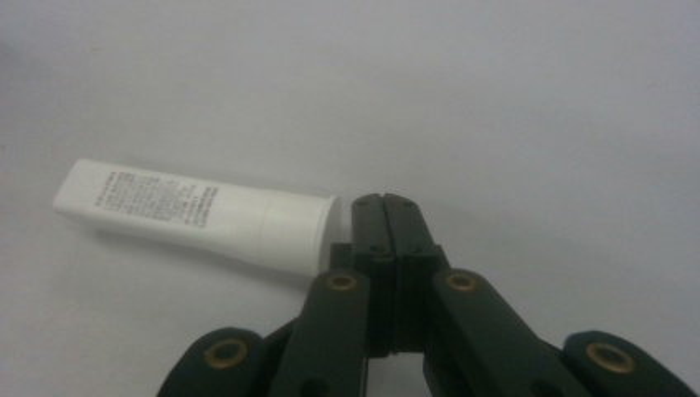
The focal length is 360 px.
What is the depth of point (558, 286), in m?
0.12
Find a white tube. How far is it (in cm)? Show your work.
Location: (271, 227)
Opposite edges: (191, 245), (200, 181)
Apparent size = √((200 - 191)² + (245 - 181)²) = 65 px
Physical size ≈ 1.9 cm
Depth = focal length · physical size / apparent size = 360 · 1.9 / 65 = 10.5 cm
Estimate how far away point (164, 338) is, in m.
0.11
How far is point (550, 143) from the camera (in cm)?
13.6
